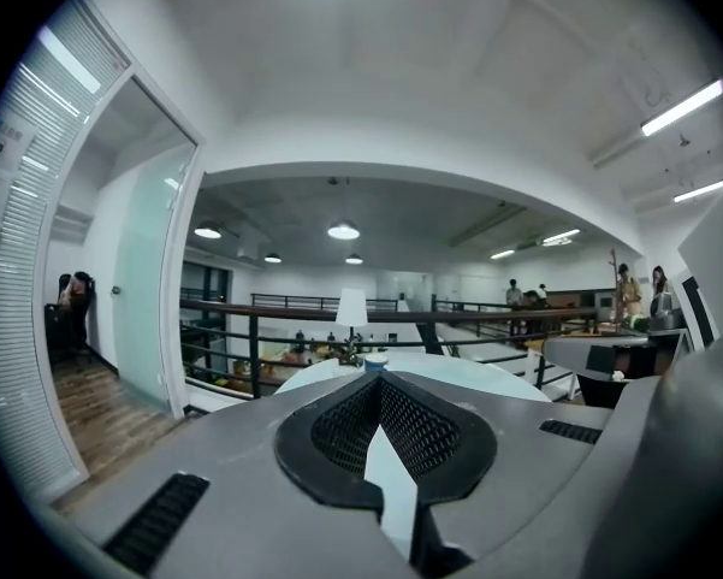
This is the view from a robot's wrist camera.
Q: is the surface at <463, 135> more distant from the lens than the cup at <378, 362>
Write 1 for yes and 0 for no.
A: 1
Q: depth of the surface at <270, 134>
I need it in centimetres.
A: 129.1 centimetres
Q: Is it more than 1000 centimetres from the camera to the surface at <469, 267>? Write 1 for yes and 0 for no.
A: 0
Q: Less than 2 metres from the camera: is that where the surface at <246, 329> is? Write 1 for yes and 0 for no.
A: 0
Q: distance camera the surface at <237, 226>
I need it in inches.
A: 158.1 inches
